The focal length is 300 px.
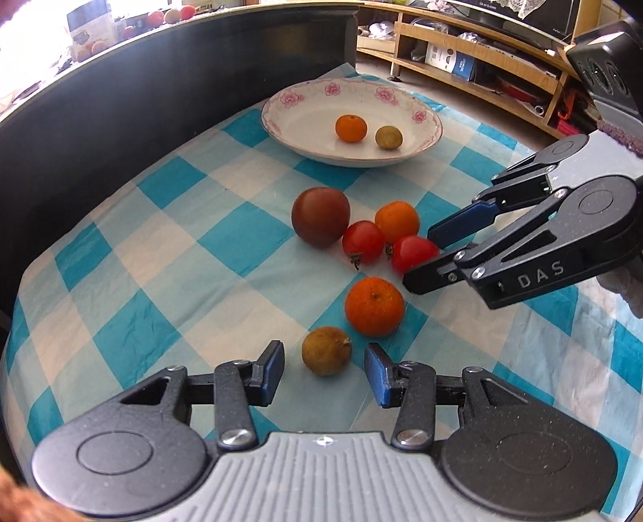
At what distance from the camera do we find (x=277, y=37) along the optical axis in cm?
27.3

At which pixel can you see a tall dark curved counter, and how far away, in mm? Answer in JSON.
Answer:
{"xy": [161, 88], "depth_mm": 224}

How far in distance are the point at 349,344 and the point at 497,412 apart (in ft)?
0.325

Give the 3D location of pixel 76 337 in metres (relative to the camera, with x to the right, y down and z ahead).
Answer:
(-0.183, 0.044, 0.160)

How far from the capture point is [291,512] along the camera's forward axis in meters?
0.040

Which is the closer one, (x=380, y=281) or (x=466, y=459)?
(x=466, y=459)

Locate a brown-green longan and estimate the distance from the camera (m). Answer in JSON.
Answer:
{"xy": [389, 137], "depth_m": 0.255}

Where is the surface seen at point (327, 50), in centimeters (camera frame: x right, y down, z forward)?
(0.4, -32.6, 33.7)

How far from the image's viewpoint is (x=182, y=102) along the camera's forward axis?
253 millimetres

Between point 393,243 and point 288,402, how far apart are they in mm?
120

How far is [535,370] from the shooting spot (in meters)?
0.160

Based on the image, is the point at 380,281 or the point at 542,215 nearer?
the point at 542,215

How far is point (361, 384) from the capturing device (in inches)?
6.34

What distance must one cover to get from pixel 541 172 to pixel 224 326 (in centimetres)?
21.8

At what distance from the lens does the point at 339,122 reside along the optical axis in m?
0.260

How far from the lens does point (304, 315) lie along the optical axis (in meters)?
0.184

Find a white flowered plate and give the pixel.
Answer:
[418, 141]

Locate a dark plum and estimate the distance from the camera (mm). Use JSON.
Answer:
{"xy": [320, 217], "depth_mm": 189}

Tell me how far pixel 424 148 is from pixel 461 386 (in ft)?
0.683

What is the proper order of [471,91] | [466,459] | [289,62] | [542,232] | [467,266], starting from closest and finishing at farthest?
[466,459] < [542,232] < [467,266] < [289,62] < [471,91]

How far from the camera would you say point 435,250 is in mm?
190
